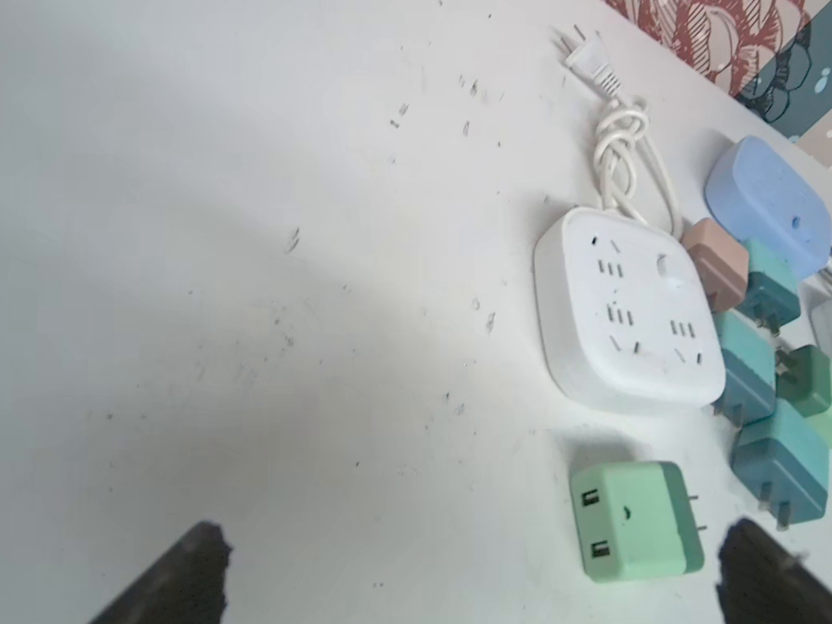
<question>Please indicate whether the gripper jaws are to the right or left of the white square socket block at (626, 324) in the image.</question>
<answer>left</answer>
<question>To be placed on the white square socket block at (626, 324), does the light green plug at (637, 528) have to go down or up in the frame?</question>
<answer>up</answer>
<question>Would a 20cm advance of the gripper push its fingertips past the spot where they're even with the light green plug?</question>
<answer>yes</answer>
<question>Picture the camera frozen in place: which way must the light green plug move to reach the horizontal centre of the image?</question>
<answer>left</answer>
